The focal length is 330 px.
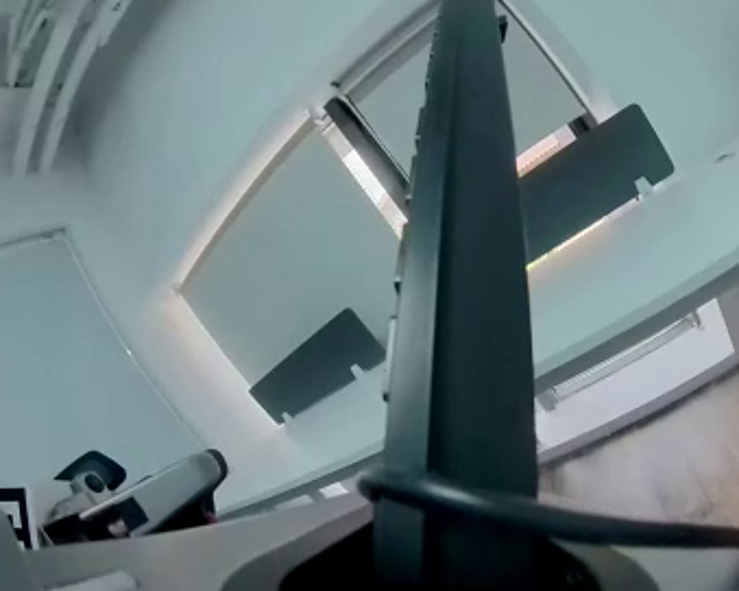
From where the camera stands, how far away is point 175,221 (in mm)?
1103

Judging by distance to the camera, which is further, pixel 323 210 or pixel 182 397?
pixel 182 397

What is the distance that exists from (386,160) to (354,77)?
253mm

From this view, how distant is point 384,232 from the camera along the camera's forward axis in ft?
3.159

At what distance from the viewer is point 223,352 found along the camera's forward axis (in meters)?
1.202

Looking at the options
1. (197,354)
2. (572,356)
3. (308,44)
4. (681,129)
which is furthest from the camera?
(197,354)

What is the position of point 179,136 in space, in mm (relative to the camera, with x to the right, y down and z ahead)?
(-630, -509, 1014)

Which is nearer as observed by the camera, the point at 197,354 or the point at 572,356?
the point at 572,356

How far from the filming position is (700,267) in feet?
0.866

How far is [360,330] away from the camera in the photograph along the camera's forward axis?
102.1cm

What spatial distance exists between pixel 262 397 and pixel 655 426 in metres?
1.362

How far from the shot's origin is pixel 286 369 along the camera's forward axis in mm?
1121

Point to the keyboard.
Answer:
(463,251)

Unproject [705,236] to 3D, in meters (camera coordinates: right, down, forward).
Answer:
(0.427, -0.091, 0.288)

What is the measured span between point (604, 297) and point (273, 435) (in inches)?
44.58

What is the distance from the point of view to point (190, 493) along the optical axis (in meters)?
0.168

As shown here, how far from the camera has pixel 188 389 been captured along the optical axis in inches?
50.94

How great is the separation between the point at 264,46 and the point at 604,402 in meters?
1.559
